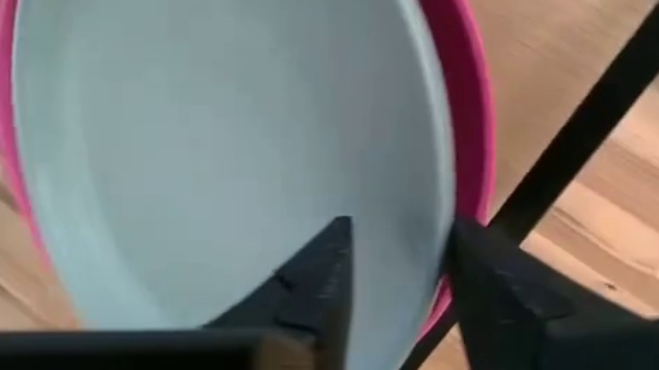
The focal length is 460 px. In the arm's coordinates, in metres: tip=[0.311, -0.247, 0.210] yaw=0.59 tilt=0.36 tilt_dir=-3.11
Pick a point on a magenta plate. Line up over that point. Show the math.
Magenta plate: pixel (470, 113)
Where the gripper would land: (405, 226)
Offset right in the image ~ 0.013 m
Offset up in the image ~ 0.026 m
Image right, in the arm's axes = (cos(yaw), sin(yaw)) = (cos(0.59), sin(0.59)) = (0.831, 0.556)
Image up, in the arm's axes = (-sin(yaw), cos(yaw)) = (-0.556, 0.831)
Move = offset right * image right + offset up * image up = 0.013 * (0.831, 0.556) + 0.026 * (-0.556, 0.831) = (-0.004, 0.029) m
New position = tip + move = (0.311, -0.247) + (-0.004, 0.029) = (0.307, -0.218) m
Length of the move = sqrt((-0.004)**2 + 0.029**2) = 0.029 m
Lined up before the move (within 0.02 m)? 0.029 >= 0.02, so no
